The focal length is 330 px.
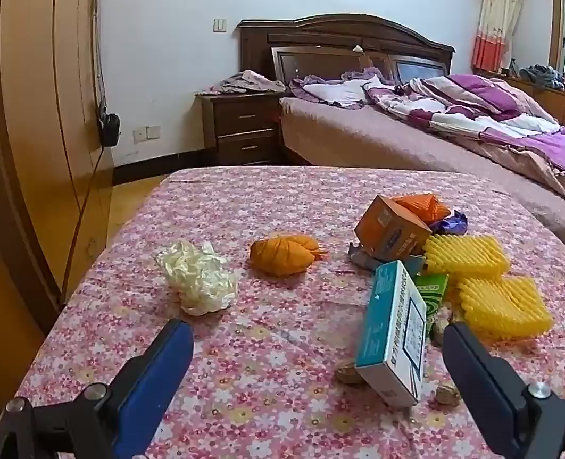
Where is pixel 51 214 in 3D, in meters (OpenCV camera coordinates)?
(-0.512, -0.034, 0.587)

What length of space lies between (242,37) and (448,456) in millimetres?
2248

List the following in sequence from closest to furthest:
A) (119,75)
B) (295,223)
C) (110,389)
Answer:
1. (110,389)
2. (295,223)
3. (119,75)

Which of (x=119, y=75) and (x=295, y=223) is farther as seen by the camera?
(x=119, y=75)

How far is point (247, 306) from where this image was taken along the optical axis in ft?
0.844

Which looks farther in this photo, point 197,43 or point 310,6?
point 310,6

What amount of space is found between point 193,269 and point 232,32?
81.99 inches

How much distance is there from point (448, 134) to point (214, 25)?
1.571 m

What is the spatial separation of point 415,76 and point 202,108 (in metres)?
1.825

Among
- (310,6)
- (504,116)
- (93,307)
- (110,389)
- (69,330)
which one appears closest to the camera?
(110,389)

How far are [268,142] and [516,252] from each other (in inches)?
68.85

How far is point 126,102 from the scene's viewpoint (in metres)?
1.767

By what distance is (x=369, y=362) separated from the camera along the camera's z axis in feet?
0.509

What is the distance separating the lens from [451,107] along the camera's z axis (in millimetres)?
1491

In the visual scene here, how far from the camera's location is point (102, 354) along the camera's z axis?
20.7 cm

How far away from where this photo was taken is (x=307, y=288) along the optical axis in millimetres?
275

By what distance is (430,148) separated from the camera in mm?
1054

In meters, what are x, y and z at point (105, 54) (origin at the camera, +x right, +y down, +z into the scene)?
(-1.108, -1.045, 1.564)

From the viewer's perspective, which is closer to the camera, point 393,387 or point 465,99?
point 393,387

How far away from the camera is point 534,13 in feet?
7.004

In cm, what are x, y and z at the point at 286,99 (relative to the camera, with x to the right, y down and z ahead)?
(1.1, -78.4, 186.5)

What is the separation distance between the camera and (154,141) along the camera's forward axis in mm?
1967

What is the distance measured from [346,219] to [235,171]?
217 millimetres
